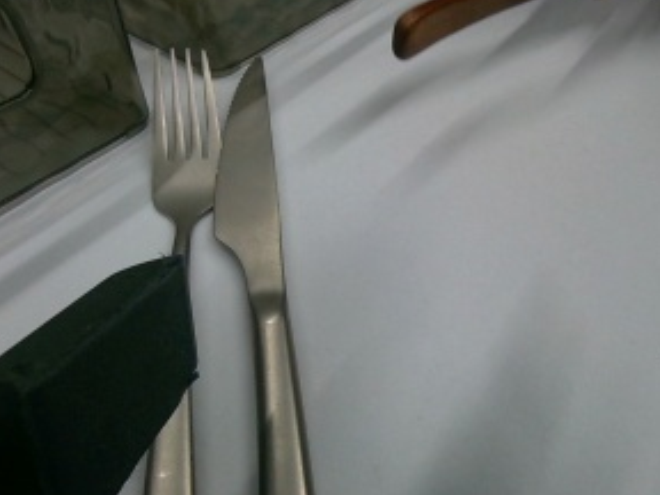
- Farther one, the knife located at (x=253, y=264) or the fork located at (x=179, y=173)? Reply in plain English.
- That's the fork.
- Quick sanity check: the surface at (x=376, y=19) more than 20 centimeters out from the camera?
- yep
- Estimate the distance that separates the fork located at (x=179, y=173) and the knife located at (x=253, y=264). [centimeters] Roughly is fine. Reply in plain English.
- 5 centimeters
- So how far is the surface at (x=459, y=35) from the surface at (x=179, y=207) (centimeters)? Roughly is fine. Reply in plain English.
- Just about 17 centimeters.
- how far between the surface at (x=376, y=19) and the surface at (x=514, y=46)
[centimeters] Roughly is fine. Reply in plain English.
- Approximately 7 centimeters.
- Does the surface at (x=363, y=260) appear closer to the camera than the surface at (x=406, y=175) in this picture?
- yep
